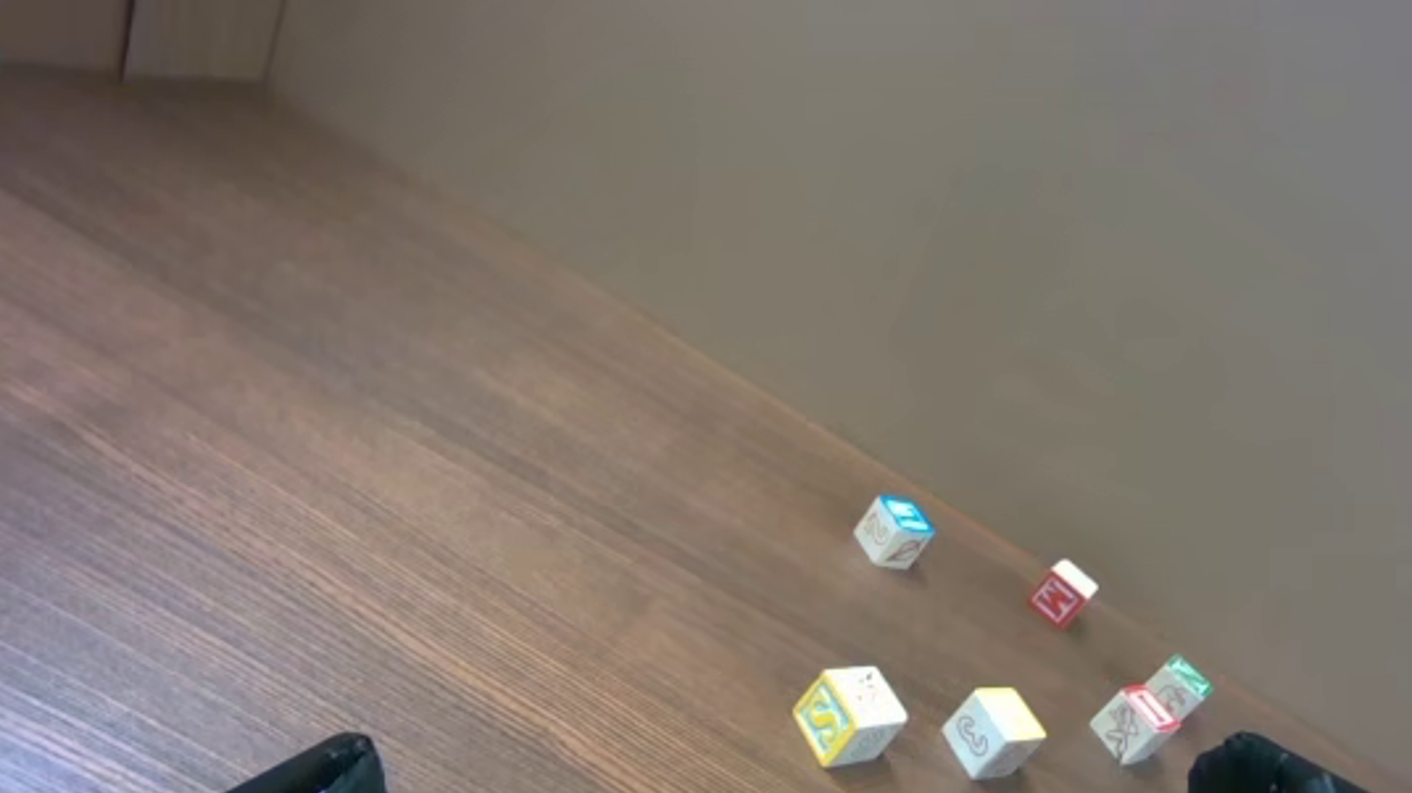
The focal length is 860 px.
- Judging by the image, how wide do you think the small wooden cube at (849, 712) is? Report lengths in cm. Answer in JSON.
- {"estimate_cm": 3.9}
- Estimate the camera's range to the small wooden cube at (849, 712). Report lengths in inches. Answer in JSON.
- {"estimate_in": 13.4}
